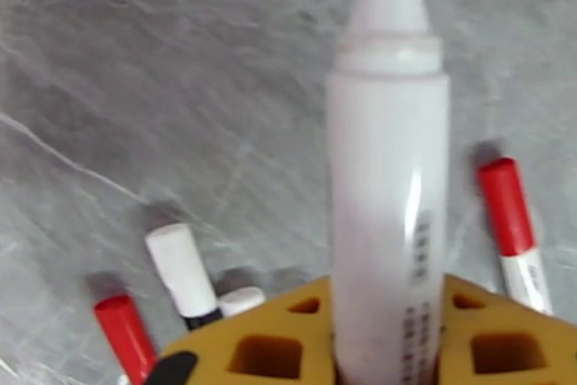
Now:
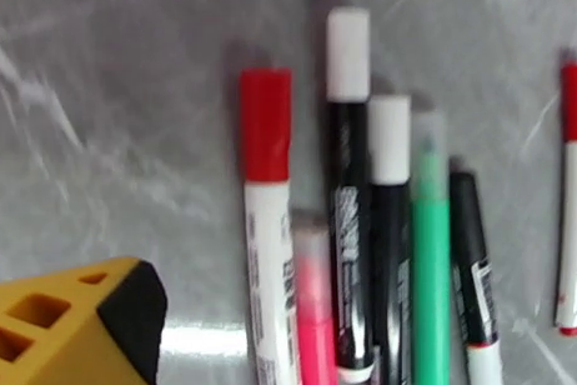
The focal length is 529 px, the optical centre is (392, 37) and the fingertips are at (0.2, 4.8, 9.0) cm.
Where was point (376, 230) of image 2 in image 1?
out of view
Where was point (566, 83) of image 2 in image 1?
[486, 188]
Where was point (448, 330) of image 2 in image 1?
out of view
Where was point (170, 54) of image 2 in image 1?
[43, 297]
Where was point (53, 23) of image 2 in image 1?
out of view
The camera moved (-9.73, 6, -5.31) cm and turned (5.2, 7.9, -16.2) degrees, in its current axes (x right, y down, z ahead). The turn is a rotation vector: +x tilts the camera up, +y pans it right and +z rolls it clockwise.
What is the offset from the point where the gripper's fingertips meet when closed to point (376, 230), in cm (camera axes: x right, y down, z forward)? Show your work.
Match in image 1: out of view, so can't triangulate
Depth: about 18.4 cm
Right of the camera: about -0.6 cm
Down from the camera: about 7.0 cm
From the fingertips = (right, down, depth) - fingertips = (-0.6, 7.0, 18.4) - (0.2, 4.8, 9.0) = (-0.8, 2.2, 9.4) cm
Would closing now pinch that exact spot? no
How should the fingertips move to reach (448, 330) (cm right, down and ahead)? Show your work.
Match in image 1: out of view, so can't triangulate
Depth: about 19.3 cm
Right of the camera: about 2.4 cm
Down from the camera: about 12.2 cm
From the fingertips = (right, down, depth) - fingertips = (2.4, 12.2, 19.3) - (0.2, 4.8, 9.0) = (2.2, 7.4, 10.3) cm
Would closing now pinch that exact spot? no
